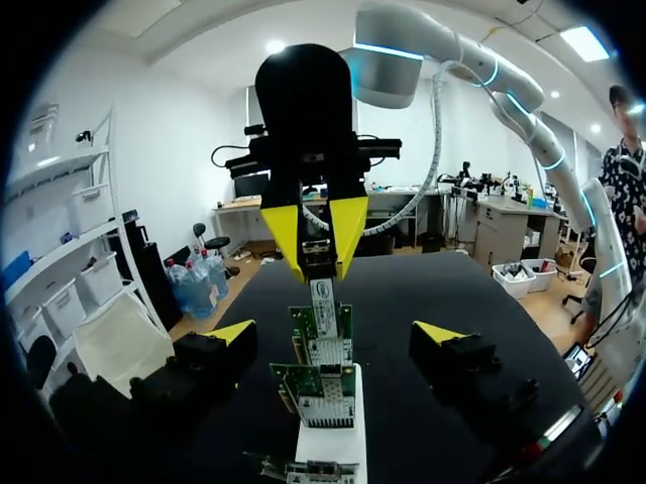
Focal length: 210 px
farther one between the module at (321, 293) and the spot at pixel (250, 234) = spot at pixel (250, 234)
proximity winner the green cards at (321, 389) vs the spot at pixel (212, 93) = green cards at (321, 389)
Euclidean the green cards at (321, 389)–the module at (321, 293) (metres) = 0.098
distance from camera to the spot at pixel (428, 389) (metres) = 0.228
the spot at pixel (473, 174) depth value (metres) = 2.416
camera range to the spot at pixel (342, 280) (metres) = 0.544
distance camera to the spot at pixel (193, 324) (metres) = 1.436
